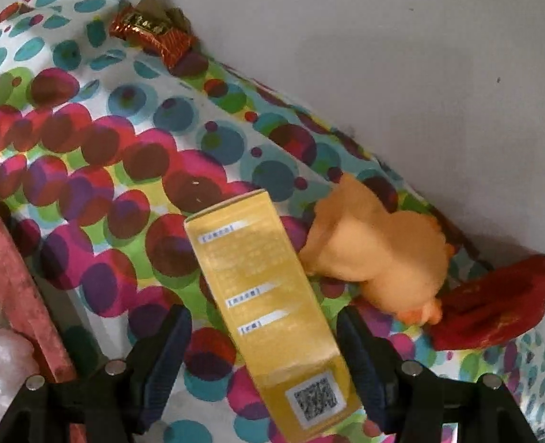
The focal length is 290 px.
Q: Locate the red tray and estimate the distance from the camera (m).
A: (25, 284), 0.08 m
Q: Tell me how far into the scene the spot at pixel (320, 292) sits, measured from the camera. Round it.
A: 0.14 m
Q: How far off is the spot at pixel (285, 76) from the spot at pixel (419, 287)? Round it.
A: 0.14 m
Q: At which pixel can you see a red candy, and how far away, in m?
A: (152, 32), 0.15 m
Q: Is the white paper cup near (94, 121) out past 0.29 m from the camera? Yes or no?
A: I don't see the white paper cup anywhere in the frame.
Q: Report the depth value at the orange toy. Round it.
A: 0.11 m
